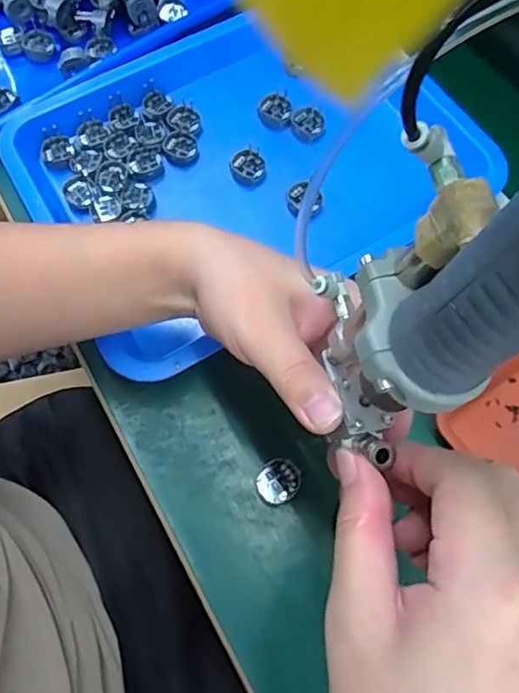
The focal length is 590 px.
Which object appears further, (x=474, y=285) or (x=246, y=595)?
(x=246, y=595)

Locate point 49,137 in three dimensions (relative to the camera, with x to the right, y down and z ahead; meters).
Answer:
(-0.170, -0.169, 0.462)

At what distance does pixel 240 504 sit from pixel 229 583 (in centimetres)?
4.6

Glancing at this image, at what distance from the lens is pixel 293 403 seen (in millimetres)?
255

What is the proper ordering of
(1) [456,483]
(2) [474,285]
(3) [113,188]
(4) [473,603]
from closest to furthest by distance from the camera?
(2) [474,285] < (4) [473,603] < (1) [456,483] < (3) [113,188]

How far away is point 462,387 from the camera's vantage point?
0.597ft

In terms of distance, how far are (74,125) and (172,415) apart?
0.824 ft

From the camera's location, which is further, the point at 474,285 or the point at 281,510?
the point at 281,510

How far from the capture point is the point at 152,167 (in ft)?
1.53

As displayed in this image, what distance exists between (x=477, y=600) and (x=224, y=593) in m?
0.22

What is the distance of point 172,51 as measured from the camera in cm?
48.6

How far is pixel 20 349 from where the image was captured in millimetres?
359

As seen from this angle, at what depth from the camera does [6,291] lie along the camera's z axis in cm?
33.9

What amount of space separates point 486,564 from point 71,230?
26.8 cm

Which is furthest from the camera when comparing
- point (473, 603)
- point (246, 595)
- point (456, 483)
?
point (246, 595)

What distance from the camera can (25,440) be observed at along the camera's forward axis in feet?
1.73

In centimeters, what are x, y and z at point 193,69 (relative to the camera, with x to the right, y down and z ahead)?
(-5.7, -24.2, 50.0)

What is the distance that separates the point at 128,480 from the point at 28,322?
219 mm

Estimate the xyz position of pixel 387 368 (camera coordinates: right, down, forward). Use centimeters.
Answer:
(3.9, 0.7, 18.5)

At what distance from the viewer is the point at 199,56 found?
0.50m

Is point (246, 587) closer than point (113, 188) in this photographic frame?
Yes

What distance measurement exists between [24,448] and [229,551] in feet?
0.79

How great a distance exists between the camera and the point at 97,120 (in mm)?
473
